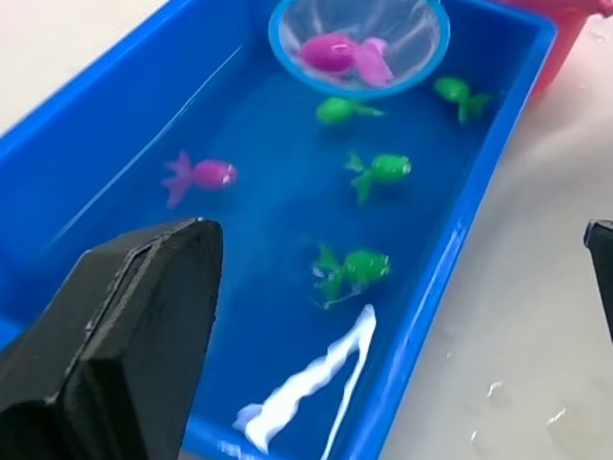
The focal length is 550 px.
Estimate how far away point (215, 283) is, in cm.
9.6
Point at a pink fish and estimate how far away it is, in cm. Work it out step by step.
Location: (213, 174)
Edges: (163, 185), (221, 161)
Size in the image = √((221 - 163)² + (185 - 161)²) = 63 px
Real size ≈ 3.4 cm
Distance from the camera = focal length · real size / size in the image = 550 · 3.4 / 63 = 29.7 cm
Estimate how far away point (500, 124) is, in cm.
26.8
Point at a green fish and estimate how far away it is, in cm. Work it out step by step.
Location: (454, 91)
Edges: (450, 77), (479, 115)
Size in the image = √((479 - 450)² + (115 - 77)²) = 48 px
Real size ≈ 3.0 cm
Distance from the camera = focal length · real size / size in the image = 550 · 3.0 / 48 = 34.4 cm
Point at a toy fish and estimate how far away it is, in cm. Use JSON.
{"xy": [365, 266], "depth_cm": 27.5}
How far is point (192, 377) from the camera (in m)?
0.082
